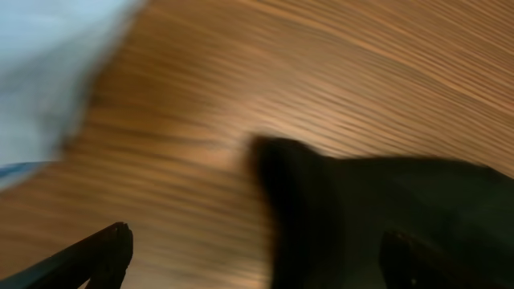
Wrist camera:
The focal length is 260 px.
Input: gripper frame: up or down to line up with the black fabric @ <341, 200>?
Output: Down
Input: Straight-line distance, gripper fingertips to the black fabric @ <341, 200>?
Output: About 10 centimeters
